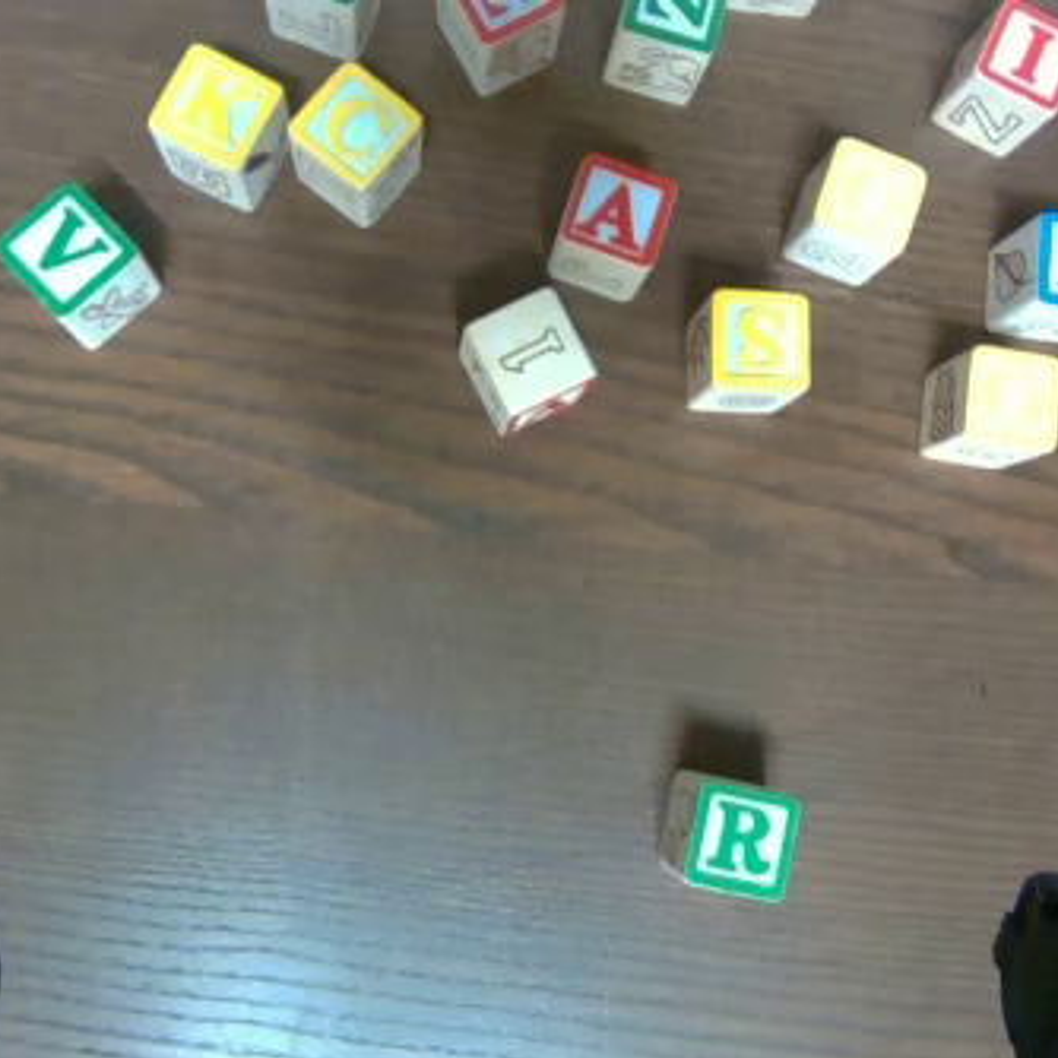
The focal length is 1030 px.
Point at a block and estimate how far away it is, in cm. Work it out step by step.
Pixel: (216, 115)
Opposite edges: (162, 98), (281, 157)
Size in the image = √((281 − 162)² + (157 − 98)²) = 133 px
True size ≈ 3.7 cm
Distance = focal length × true size / size in the image = 1030 × 3.7 / 133 = 28.7 cm
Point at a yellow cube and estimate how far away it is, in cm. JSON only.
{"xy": [999, 384], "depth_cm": 31.1}
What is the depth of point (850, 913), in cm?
32.5
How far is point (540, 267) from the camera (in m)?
0.335
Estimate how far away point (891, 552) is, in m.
0.336
